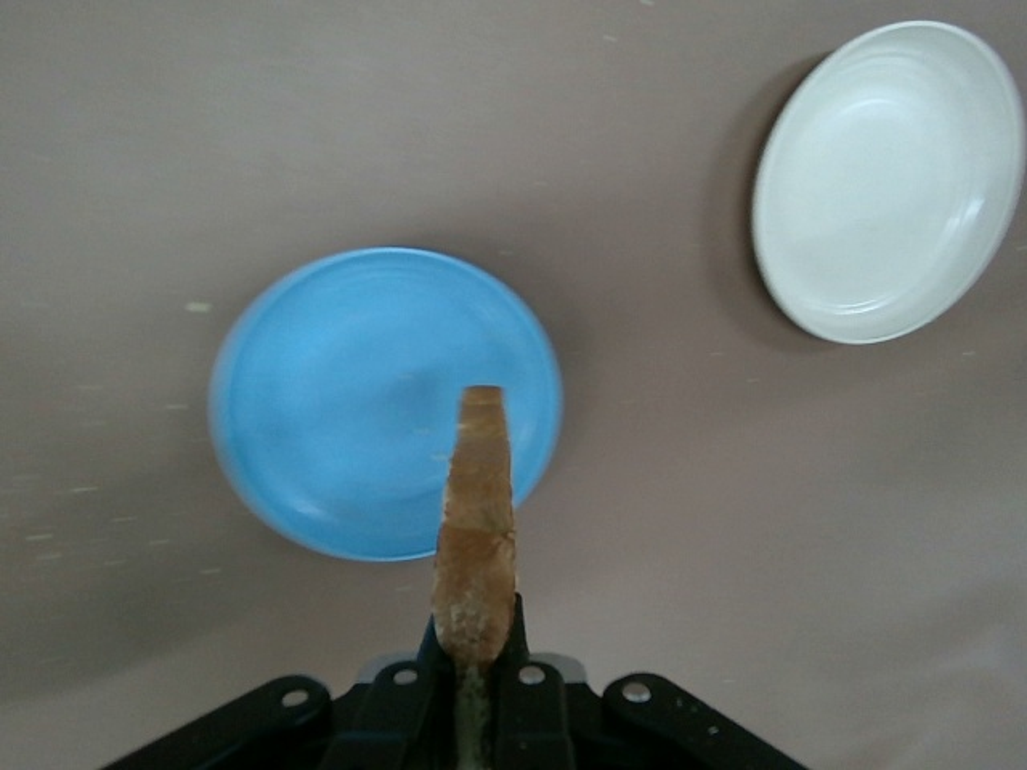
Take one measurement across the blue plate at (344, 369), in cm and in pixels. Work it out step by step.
Physical size ≈ 20.1 cm
Edge pixels: (235, 485), (531, 315)
Size in pixels = √((531 − 235)² + (485 − 315)²) = 341 px
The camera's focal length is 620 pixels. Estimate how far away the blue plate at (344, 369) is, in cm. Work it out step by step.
Depth = focal length × physical size ÷ size in pixels = 620 × 20.1 ÷ 341 = 36.5 cm
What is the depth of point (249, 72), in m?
0.32
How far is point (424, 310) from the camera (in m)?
0.37
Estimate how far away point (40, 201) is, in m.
0.32
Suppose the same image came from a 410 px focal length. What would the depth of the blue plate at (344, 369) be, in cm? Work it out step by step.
Depth = focal length × physical size ÷ size in pixels = 410 × 20.1 ÷ 341 = 24.2 cm
